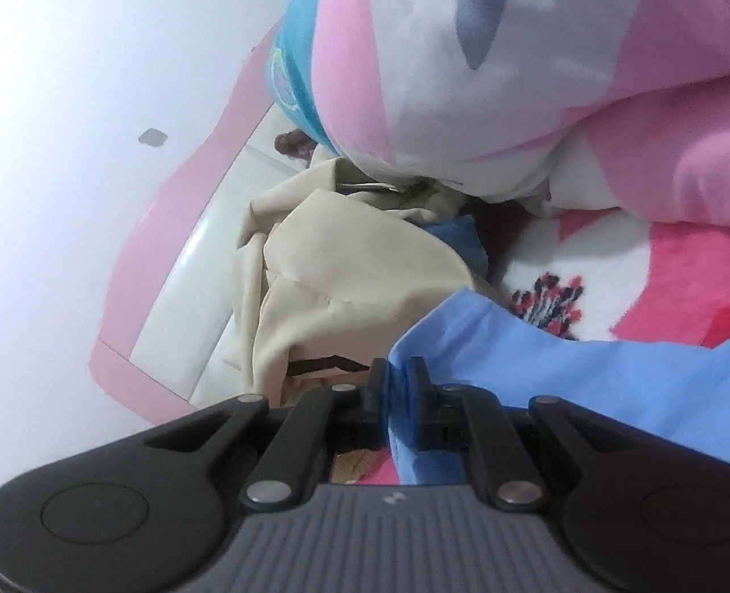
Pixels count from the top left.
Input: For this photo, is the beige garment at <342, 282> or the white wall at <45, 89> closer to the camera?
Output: beige garment
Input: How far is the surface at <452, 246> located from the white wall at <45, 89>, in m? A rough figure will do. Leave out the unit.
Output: 1.45
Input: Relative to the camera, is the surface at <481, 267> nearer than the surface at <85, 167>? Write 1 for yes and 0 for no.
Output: 1
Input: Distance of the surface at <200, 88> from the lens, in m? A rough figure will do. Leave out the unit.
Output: 1.09
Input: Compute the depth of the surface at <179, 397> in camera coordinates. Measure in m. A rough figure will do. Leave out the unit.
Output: 1.06
